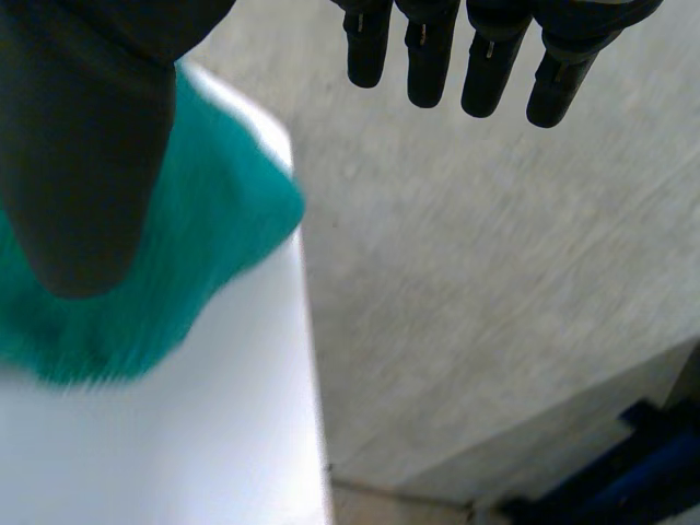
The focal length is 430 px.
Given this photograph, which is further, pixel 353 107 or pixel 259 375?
pixel 353 107

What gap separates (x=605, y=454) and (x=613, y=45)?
3.626ft

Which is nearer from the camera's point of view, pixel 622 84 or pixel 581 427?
pixel 622 84

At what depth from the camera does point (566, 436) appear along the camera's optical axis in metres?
1.096

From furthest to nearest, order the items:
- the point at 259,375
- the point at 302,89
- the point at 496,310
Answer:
the point at 496,310 → the point at 302,89 → the point at 259,375

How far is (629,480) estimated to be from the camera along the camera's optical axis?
3.624 feet

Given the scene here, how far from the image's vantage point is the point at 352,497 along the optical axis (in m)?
1.048

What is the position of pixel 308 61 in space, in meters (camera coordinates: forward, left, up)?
(0.506, 0.044, 0.232)

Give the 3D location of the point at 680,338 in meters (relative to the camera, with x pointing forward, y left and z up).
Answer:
(0.923, -0.724, -0.172)

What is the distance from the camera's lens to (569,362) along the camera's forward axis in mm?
915

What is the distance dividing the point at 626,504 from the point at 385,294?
37.14 inches

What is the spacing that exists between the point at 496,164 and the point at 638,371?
2.277 feet

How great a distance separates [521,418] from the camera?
39.95 inches

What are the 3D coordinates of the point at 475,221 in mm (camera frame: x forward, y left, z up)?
(671, -201, 58)

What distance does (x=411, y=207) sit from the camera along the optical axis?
2.100 ft

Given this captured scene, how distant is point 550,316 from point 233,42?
0.715 meters

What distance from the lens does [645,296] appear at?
82.8 cm

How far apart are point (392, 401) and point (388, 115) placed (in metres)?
0.603

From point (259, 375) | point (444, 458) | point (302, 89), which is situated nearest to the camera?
point (259, 375)

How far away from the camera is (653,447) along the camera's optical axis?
1.094 meters

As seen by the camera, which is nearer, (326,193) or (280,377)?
(280,377)

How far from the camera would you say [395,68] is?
523mm

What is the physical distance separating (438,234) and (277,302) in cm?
48.0
